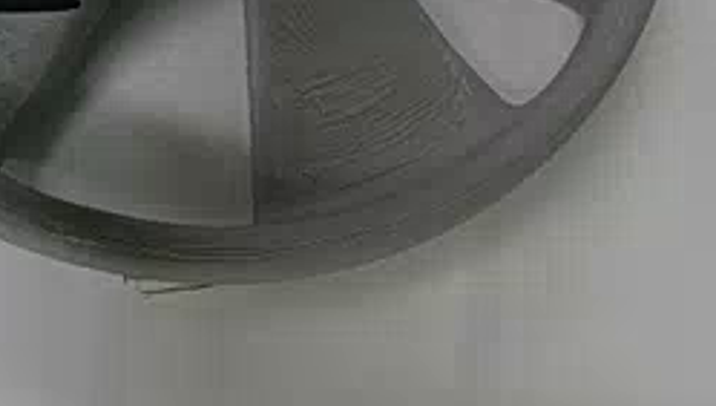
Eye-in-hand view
> At what distance from the camera does the spot at (481, 292) appear?
A. 9.0 inches
B. 17.6 inches
C. 2.3 inches
D. 4.6 inches
A. 9.0 inches
> Straight-line distance, the spot at (542, 292) to the spot at (378, 283)?
A. 2.5 inches
B. 1.1 inches
C. 5.4 inches
A. 2.5 inches
> Compute the norm of the vector from the spot at (415, 289) to the spot at (705, 168).
A. 8.4 inches
B. 5.2 inches
C. 21.6 inches
D. 13.4 inches
B. 5.2 inches
> How far back from the lens is the spot at (521, 217)?
A. 15.9 inches
B. 9.2 inches
C. 3.1 inches
D. 5.4 inches
B. 9.2 inches
